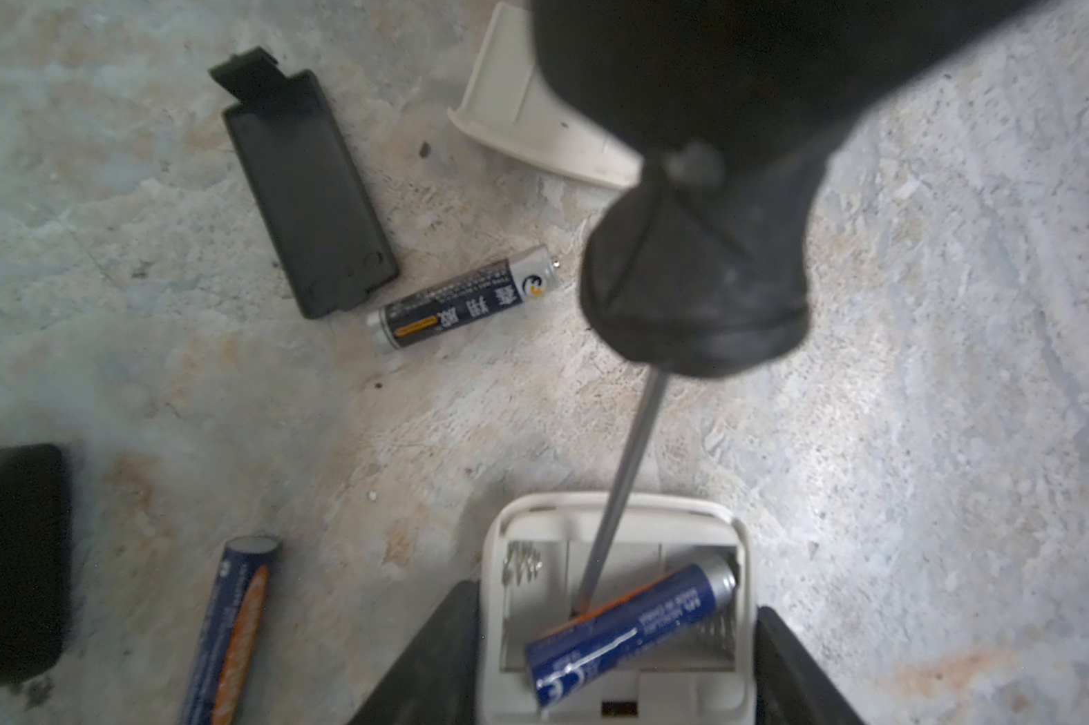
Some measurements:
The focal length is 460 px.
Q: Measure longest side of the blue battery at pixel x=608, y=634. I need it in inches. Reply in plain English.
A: The span of the blue battery at pixel x=608, y=634 along its longest direction is 1.6 in.
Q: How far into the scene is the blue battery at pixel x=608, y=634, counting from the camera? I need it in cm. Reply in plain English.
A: The blue battery at pixel x=608, y=634 has a depth from the camera of 8.2 cm.
